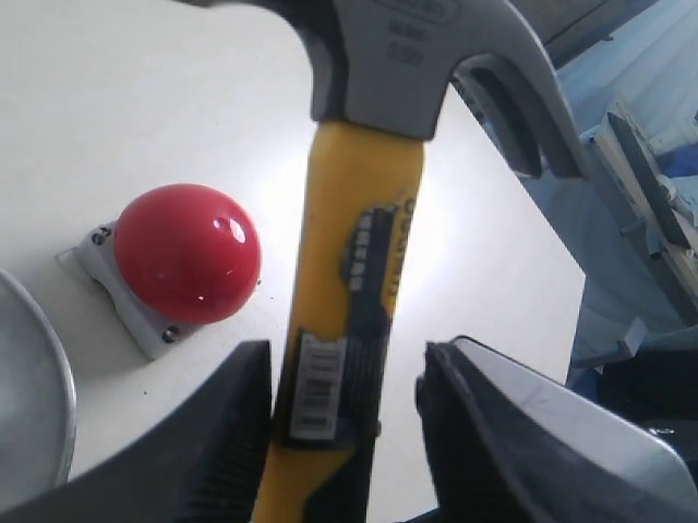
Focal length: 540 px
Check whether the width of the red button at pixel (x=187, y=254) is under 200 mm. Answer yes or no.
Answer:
Yes
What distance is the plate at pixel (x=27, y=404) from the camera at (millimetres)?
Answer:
About 257 mm
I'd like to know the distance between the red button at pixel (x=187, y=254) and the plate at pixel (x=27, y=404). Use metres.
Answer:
About 0.101 m
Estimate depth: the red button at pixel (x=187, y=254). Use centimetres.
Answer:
About 29.2 cm
